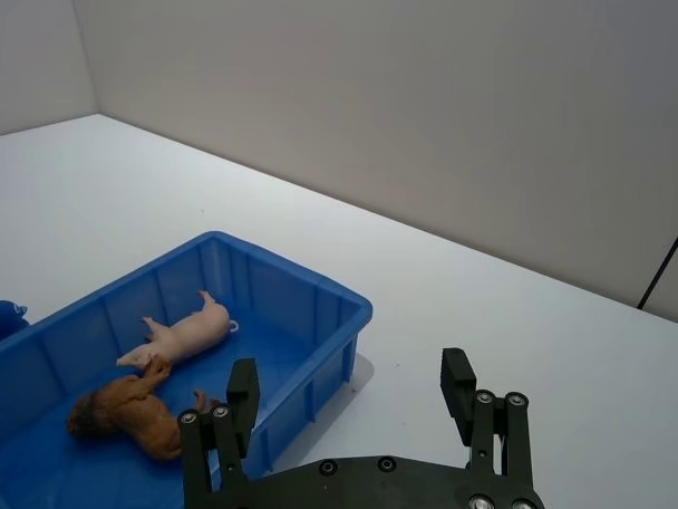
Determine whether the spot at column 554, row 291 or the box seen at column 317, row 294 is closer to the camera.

the box seen at column 317, row 294

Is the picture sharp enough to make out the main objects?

Yes, the main objects are reasonably clear, though the lighting is somewhat dim.

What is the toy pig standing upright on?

The toy pig isn't standing upright; it is lying on its side.

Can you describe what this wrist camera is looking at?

A blue plastic bin sits on a white surface in front of pale walls, with a pink toy pig and a brown toy animal lying inside it. Two black gripper fingers reach in from the bottom of the view, and part of a blue object shows at the left edge.

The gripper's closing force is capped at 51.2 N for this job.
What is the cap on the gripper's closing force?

51.2 N

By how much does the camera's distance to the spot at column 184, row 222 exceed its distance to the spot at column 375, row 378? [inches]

roughly 7.4 inches

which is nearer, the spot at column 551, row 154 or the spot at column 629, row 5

the spot at column 629, row 5

